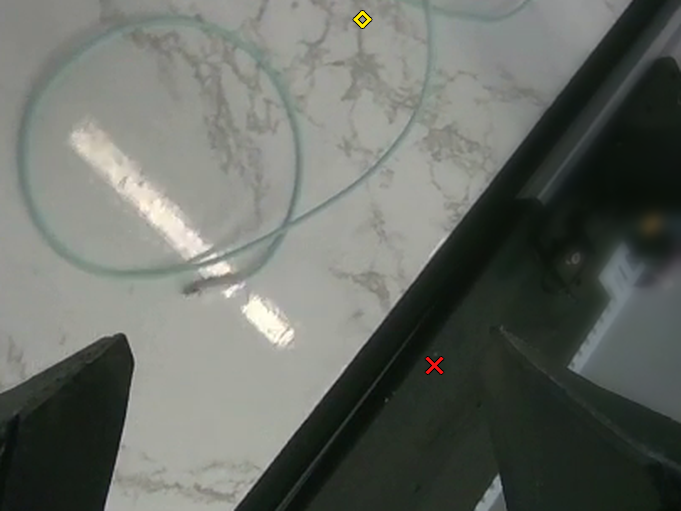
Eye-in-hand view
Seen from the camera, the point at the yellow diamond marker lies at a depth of 14.6 inches.
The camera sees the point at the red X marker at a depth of 16.4 inches.
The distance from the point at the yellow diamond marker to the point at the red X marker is 8.3 inches.
